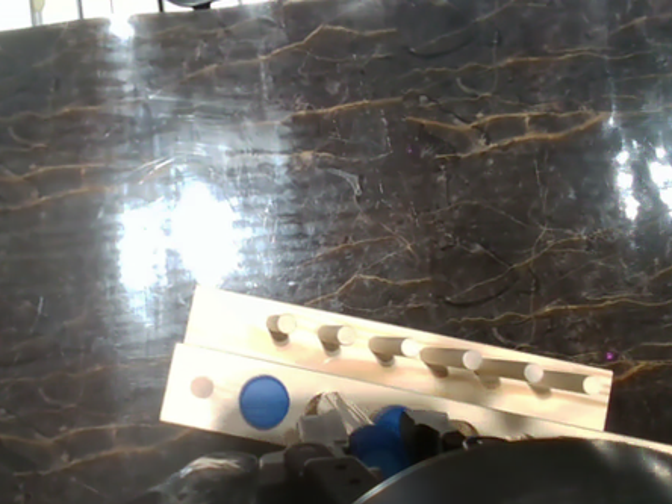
The real width of the blue cap at <265, 400> is roughly 20 millimeters.
Relative to the camera, the blue cap at <265, 400> sits at a depth of 276 millimeters.
